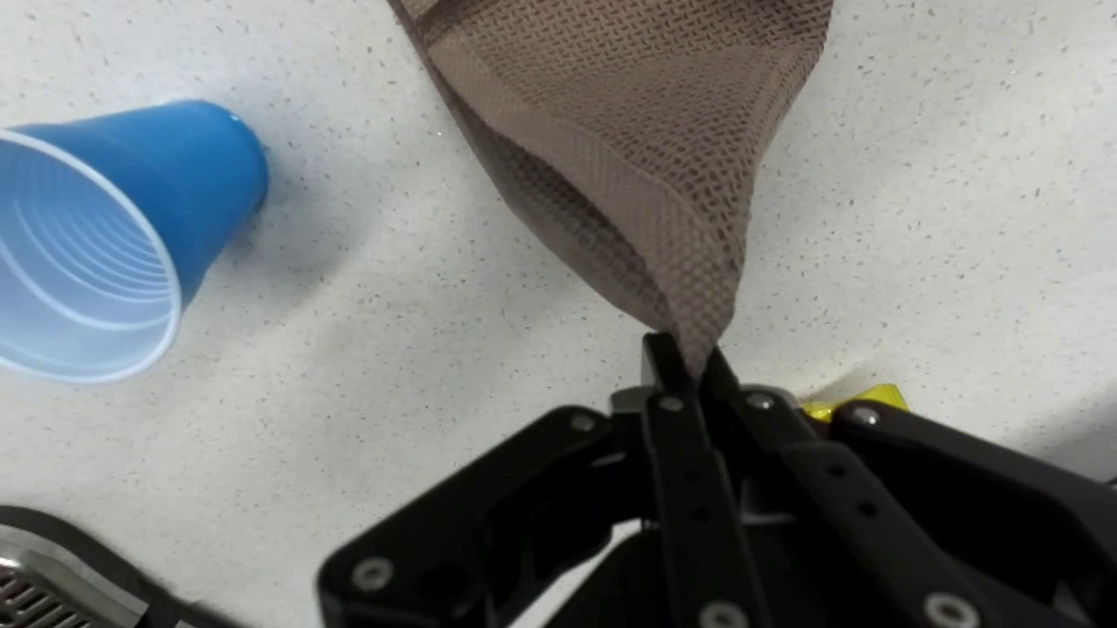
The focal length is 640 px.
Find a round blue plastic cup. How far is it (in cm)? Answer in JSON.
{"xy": [133, 186], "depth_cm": 20.2}
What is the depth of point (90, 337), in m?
0.246
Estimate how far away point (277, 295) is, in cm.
35.2
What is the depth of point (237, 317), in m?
0.359
